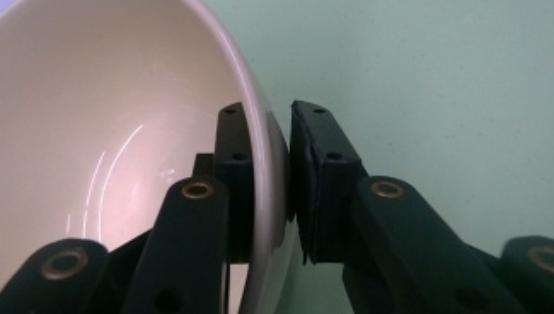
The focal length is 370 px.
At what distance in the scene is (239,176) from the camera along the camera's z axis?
3.22 inches

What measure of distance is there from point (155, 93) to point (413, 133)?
10.9 cm

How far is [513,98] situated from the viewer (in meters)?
0.132

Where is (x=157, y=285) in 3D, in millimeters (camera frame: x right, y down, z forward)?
(-17, 19, 53)

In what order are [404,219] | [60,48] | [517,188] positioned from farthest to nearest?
[60,48] → [517,188] → [404,219]

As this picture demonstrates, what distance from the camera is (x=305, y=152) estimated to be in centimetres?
8.9

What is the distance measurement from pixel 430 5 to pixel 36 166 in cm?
18.1

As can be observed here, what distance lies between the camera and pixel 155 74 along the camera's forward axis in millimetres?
159

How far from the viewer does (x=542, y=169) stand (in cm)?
12.5

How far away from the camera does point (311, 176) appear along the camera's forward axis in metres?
0.084

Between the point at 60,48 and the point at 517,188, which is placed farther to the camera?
the point at 60,48

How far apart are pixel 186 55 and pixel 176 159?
0.148ft

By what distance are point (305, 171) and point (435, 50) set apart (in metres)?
0.087

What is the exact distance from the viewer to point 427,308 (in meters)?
0.051

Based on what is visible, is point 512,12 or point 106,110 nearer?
point 512,12

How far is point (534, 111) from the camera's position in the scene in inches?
5.11

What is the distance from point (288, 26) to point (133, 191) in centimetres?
10.0

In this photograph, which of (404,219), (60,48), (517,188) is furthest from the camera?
(60,48)

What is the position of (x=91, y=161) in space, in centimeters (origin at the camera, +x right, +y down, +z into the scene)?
(-8.7, 0.2, 16.7)

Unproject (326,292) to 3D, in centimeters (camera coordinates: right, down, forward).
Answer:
(1.7, 4.7, 13.2)

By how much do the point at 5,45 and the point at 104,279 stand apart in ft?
0.430

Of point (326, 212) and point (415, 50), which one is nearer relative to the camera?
point (326, 212)

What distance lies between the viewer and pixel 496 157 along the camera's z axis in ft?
0.423
